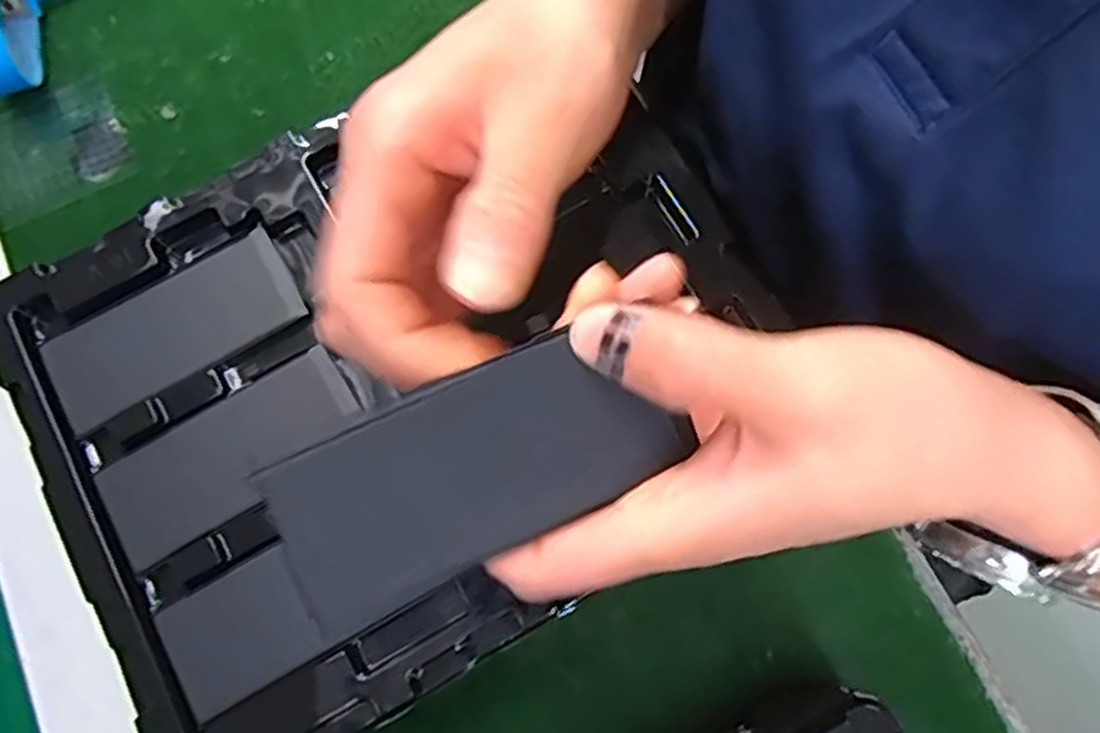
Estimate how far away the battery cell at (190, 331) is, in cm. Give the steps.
Opposite edges: (55, 394), (288, 268)
True size: about 10.4 cm
Size in the image = sqrt((288 - 55)^2 + (394 - 268)^2) = 265 px
Focal length: about 770 px
Distance = focal length * true size / size in the image = 770 * 10.4 / 265 = 30.2 cm
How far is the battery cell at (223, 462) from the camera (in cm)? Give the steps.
Opposite edges: (113, 526), (349, 386)
True size: about 10.3 cm
Size in the image = sqrt((349 - 113)^2 + (526 - 386)^2) = 274 px
Distance = focal length * true size / size in the image = 770 * 10.3 / 274 = 28.9 cm
